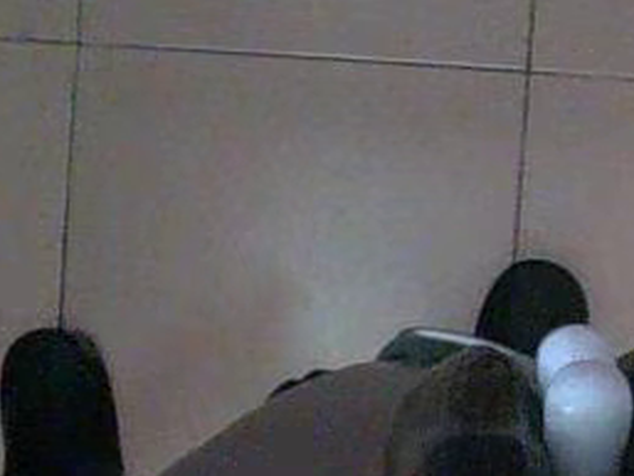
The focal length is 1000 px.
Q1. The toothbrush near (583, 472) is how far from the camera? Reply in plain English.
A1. Roughly 7.9cm.

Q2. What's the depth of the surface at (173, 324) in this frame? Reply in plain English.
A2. 67.3cm or so.

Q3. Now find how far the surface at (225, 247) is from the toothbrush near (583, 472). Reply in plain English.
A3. My estimate is 59.5cm.

